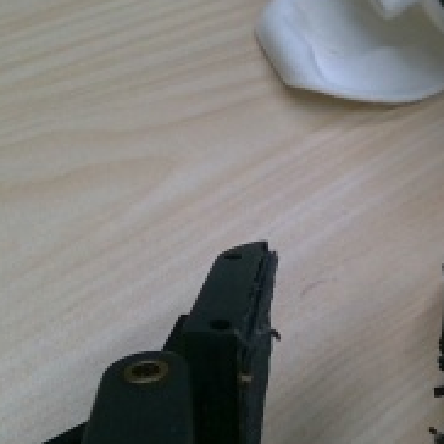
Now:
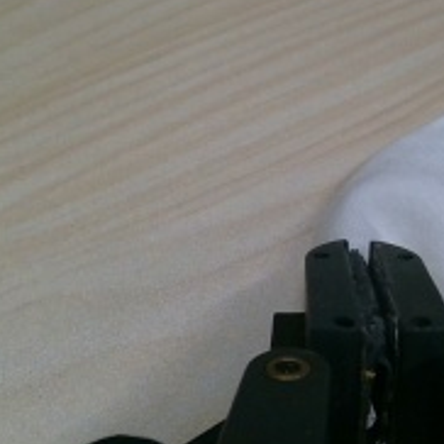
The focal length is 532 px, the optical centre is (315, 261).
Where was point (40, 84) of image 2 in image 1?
[43, 7]
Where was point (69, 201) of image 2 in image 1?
[70, 78]
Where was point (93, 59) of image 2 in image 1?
out of view
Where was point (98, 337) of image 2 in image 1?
[95, 157]
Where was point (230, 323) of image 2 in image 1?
[190, 152]
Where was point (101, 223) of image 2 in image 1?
[94, 92]
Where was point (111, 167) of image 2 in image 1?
[99, 59]
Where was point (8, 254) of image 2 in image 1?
[26, 107]
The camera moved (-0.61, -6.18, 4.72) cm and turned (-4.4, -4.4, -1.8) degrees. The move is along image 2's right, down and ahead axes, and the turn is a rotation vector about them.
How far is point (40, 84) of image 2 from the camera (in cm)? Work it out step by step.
Same point in image 1: (43, 7)
Lens distortion: small
Without the rotation = (43, 7) rotated by (4.4, 4.4, 1.8) degrees = (92, -43)
Shift in y = -43 - 84 = -127 px
Pixels from centre = -43 - 261 = -304 px
Depth = (focal length × move down - pixels from centre × move ahead) / shift = (532 × (-6.18) - (-304) × 4.72) / (-127) = (-3287.76 - (-1434.88)) / (-127) = -1852.88 / (-127) = 14.6 cm
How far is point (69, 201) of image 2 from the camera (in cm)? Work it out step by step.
Same point in image 1: (70, 78)
Lens distortion: small
Without the rotation = (70, 78) rotated by (4.4, 4.4, 1.8) degrees = (118, 31)
Shift in y = 31 - 201 = -170 px
Pixels from centre = 31 - 261 = -230 px
Depth = (focal length × move down - pixels from centre × move ahead) / shift = (532 × (-6.18) - (-230) × 4.72) / (-170) = (-3287.76 - (-1085.6)) / (-170) = -2202.16 / (-170) = 13.0 cm
